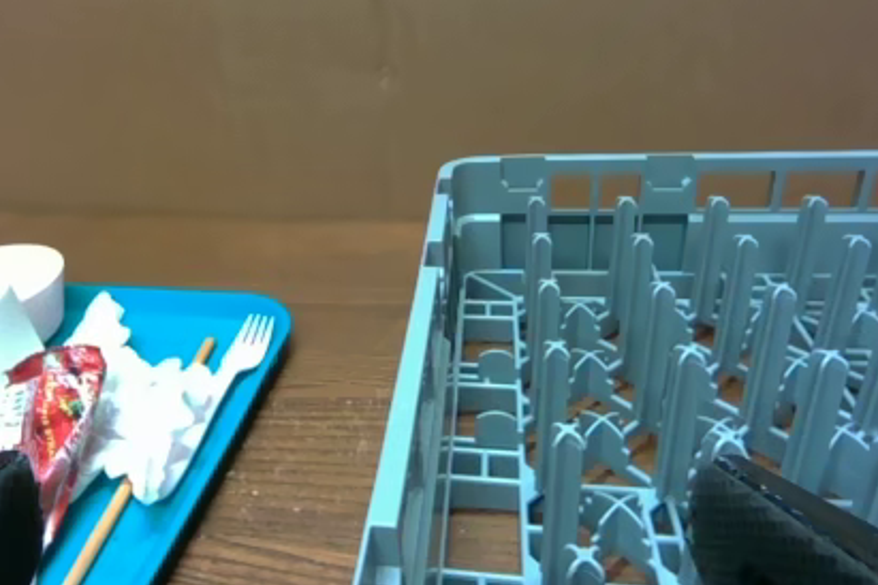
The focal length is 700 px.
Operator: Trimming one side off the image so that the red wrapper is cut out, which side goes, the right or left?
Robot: left
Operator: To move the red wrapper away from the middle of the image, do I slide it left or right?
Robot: left
